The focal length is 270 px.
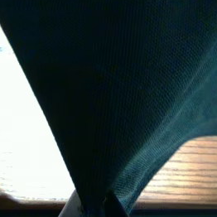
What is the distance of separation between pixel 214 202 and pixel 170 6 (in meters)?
0.159

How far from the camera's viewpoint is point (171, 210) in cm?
21.4

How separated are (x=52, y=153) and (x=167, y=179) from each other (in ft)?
0.279

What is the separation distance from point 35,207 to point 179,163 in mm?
109

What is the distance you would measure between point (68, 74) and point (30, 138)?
0.165 feet

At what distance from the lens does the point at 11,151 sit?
0.545ft

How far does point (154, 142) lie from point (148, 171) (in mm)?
29

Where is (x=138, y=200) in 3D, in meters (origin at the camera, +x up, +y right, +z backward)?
(-0.069, 0.022, -0.204)

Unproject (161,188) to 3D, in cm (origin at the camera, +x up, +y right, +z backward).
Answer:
(-5.9, 3.9, -20.0)

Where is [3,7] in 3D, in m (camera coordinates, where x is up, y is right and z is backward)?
(0.047, -0.048, -0.121)

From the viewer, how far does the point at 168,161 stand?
0.611 feet

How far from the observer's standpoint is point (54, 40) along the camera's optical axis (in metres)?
0.132

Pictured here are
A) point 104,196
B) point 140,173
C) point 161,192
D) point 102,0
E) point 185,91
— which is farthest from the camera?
point 161,192

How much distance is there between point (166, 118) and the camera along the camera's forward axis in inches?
6.20

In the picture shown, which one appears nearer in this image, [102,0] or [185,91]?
[102,0]

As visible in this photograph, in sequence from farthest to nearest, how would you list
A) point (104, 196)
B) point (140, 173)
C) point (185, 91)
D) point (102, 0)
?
point (140, 173) → point (185, 91) → point (102, 0) → point (104, 196)

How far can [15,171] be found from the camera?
0.175 m

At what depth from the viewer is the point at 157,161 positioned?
181 mm

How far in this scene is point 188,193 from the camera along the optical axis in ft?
0.677

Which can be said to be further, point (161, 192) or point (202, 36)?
point (161, 192)

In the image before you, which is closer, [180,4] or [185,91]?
[180,4]

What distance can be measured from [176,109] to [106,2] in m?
0.071

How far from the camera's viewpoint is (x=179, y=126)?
0.167 meters
